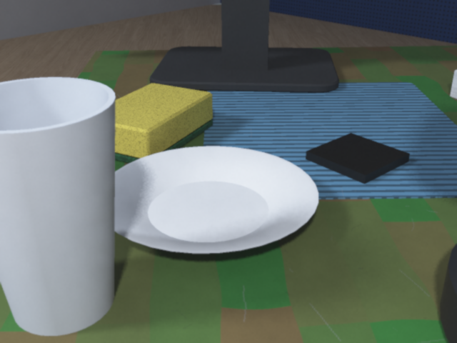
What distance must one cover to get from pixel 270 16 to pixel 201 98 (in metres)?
3.970

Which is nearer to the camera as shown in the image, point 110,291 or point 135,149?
point 110,291

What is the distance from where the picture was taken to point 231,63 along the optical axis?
66.4cm

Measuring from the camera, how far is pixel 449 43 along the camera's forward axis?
136.41 inches

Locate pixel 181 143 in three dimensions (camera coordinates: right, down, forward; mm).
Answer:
(-41, -25, 483)

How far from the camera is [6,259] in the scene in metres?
0.254

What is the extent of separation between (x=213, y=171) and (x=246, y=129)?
110 millimetres

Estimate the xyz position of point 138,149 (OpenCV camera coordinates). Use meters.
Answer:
(-0.072, -0.017, 0.443)

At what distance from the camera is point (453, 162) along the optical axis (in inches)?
17.87

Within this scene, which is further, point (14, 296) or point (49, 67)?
point (49, 67)

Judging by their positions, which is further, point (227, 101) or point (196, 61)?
point (196, 61)

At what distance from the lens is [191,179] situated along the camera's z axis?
1.369 feet

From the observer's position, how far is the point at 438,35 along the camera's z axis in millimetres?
3511

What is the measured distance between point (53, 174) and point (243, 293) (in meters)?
0.129

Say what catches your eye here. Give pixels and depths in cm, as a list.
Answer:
- monitor (247, 58): 66.0 cm
- plate (211, 199): 39.2 cm

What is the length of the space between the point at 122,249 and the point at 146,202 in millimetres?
49

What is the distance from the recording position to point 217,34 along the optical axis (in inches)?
146.19

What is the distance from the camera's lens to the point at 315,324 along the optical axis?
0.284 meters
